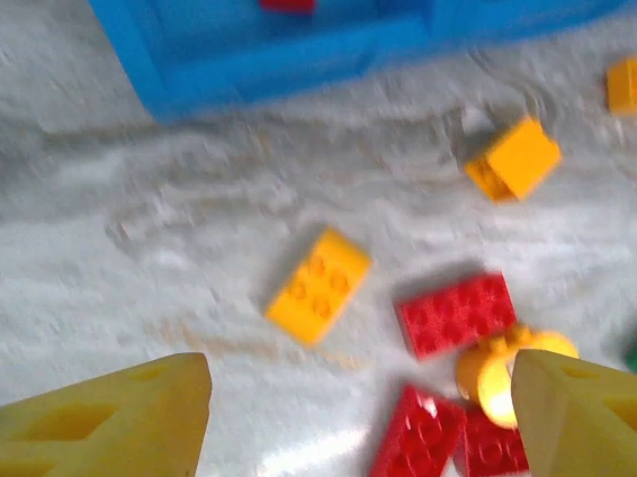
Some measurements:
Prompt: Is the flat yellow brick near (316, 285) at a distance of more than 8 cm from the gripper's fingertips, in a straight line?
[a] Yes [b] No
Response: [a] Yes

Prompt: To place the flat red brick near (455, 314) at the flat yellow brick near (316, 285), which direction across the image would it travel, left or right?
[a] left [b] right
Response: [a] left

Prompt: After a forward step of 7 cm, would the gripper's fingertips sit short of the flat red brick near (455, 314)?
[a] No [b] Yes
Response: [b] Yes

